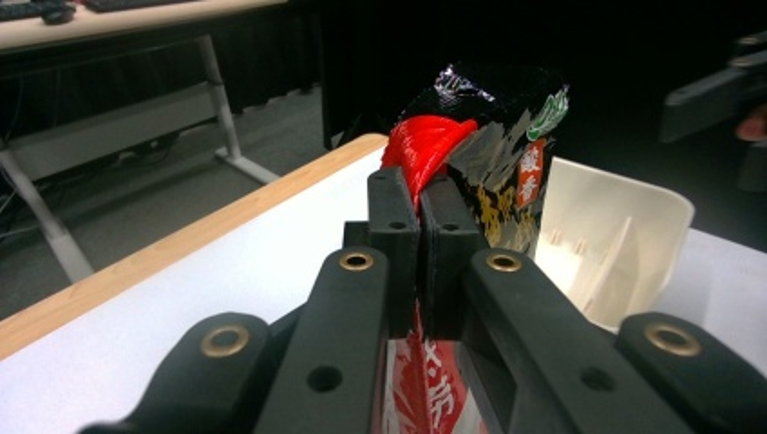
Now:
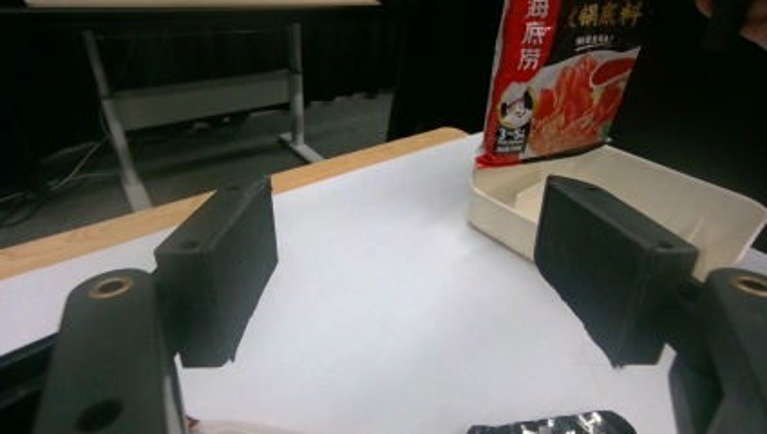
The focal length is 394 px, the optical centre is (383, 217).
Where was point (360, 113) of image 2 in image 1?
[297, 112]
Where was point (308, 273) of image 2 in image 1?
hidden
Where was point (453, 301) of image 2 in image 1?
hidden
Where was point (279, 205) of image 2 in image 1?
[173, 280]
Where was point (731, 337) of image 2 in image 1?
on the gripper
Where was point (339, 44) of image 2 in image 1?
[260, 43]
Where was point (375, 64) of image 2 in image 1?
[303, 58]
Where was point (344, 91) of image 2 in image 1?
[276, 91]
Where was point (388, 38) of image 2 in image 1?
[311, 29]
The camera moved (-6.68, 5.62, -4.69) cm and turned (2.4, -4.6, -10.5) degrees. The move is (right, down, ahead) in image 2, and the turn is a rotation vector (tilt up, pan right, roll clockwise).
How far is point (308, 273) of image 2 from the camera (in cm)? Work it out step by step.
Same point in image 1: hidden, so can't triangulate
Depth by eye ≈ 36.0 cm
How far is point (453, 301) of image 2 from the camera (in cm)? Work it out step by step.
Same point in image 1: hidden, so can't triangulate
Depth by eye ≈ 34.9 cm
